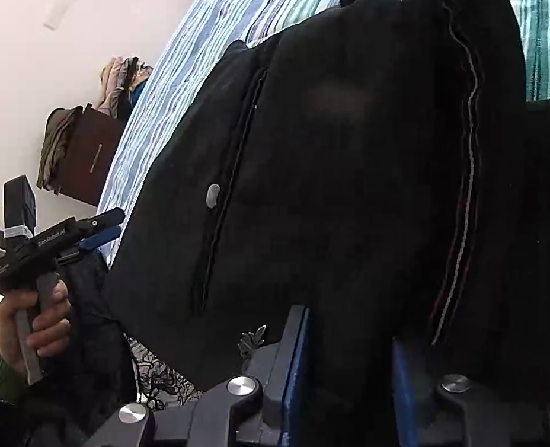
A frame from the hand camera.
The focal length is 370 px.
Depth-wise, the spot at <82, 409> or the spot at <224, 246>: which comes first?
spot at <224, 246>

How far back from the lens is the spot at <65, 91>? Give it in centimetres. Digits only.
168.9

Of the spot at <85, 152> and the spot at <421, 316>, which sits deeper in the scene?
spot at <85, 152>

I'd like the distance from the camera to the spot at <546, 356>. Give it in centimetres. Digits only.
8.6

